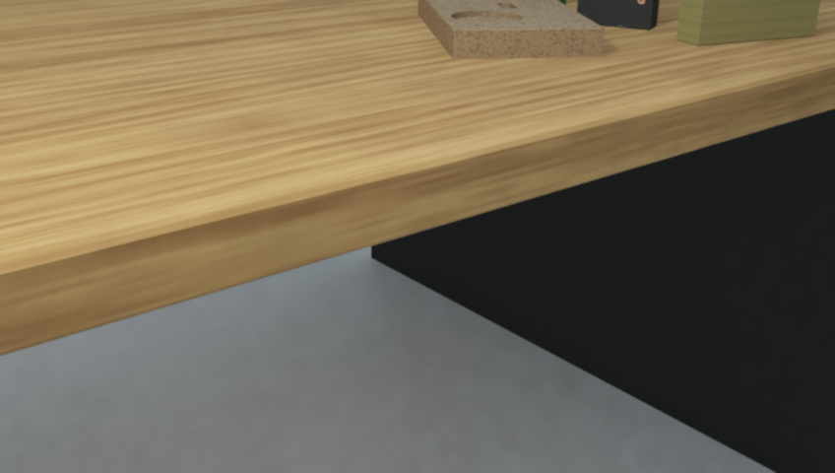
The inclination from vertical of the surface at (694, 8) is 0 deg.
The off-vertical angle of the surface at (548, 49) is 0 deg.
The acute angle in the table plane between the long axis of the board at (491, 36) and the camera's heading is 8 deg.
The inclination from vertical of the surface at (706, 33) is 0 deg.
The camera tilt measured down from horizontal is 22 deg.
